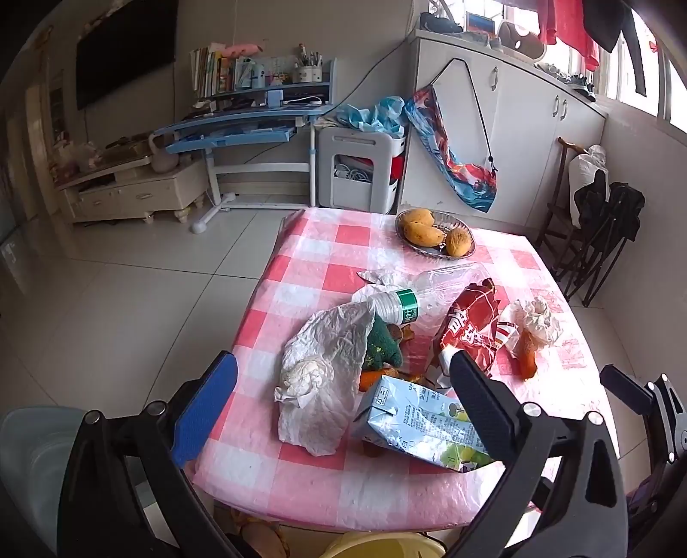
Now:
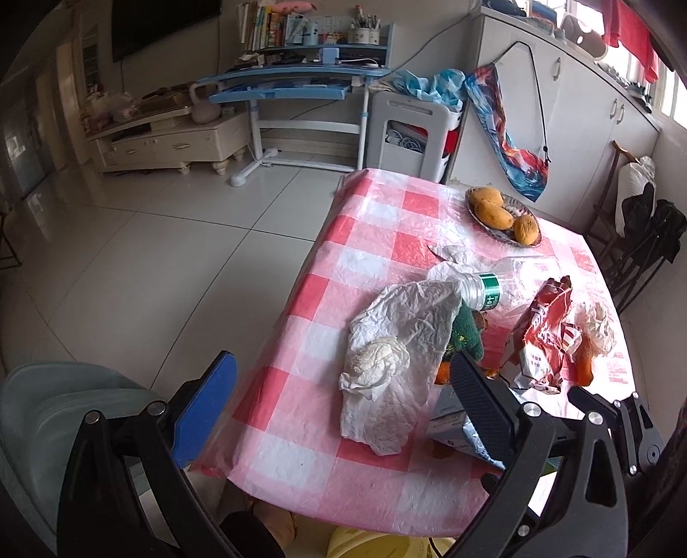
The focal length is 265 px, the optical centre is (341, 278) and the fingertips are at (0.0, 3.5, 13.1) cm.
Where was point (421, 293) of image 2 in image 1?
[341, 315]
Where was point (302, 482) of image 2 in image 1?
[252, 482]
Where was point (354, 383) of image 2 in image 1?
[284, 395]
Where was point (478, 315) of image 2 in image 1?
[395, 328]
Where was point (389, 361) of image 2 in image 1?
[314, 375]
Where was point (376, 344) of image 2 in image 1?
[303, 362]
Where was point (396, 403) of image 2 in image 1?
[326, 411]
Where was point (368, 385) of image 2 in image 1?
[296, 396]
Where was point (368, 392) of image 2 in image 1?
[296, 401]
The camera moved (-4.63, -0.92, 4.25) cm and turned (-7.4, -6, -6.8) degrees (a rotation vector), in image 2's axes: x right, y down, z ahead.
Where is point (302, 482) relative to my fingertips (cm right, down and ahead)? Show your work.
Match in image 1: (252, 482)
Lens distortion: too large to triangulate
Estimated depth ≈ 14.8 cm
Right of the camera ≈ -2.8 cm
Down from the camera ≈ 14.8 cm
Offset = (right, down, depth) - fingertips = (-2.8, 14.8, 14.8) - (0.0, 3.5, 13.1) = (-2.8, 11.3, 1.7) cm
Is that point where the fingertips would close? no
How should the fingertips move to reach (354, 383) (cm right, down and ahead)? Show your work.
Match in image 1: (284, 395)
Lens distortion: too large to triangulate
Estimated depth ≈ 19.0 cm
Right of the camera ≈ 0.9 cm
Down from the camera ≈ 8.0 cm
Offset = (right, down, depth) - fingertips = (0.9, 8.0, 19.0) - (0.0, 3.5, 13.1) = (0.9, 4.5, 5.9) cm
Is that point where the fingertips would close? no
